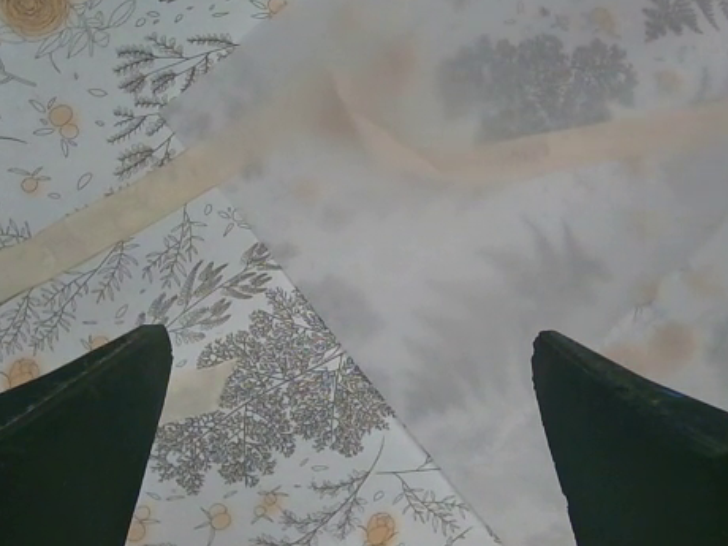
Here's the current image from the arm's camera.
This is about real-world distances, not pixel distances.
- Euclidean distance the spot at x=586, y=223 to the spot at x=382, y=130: 5.5 inches
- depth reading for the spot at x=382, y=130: 14.5 inches
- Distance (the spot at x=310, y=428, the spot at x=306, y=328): 2.3 inches
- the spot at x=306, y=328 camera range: 14.2 inches
